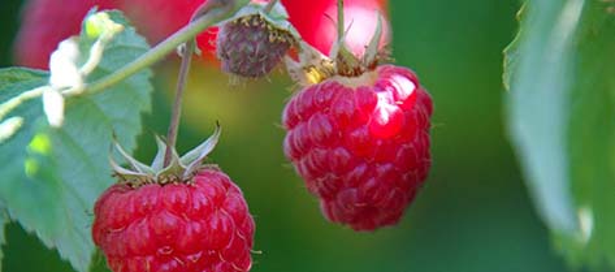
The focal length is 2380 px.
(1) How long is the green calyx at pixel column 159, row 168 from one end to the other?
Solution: I make the green calyx at pixel column 159, row 168 about 0.014 metres.
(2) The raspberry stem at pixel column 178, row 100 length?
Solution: That's around 0.017 metres.
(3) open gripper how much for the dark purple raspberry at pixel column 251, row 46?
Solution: 0.011 metres
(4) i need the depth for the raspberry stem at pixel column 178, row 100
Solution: It's roughly 0.314 metres from the lens.
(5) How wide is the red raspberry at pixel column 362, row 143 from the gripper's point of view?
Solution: Roughly 0.020 metres.
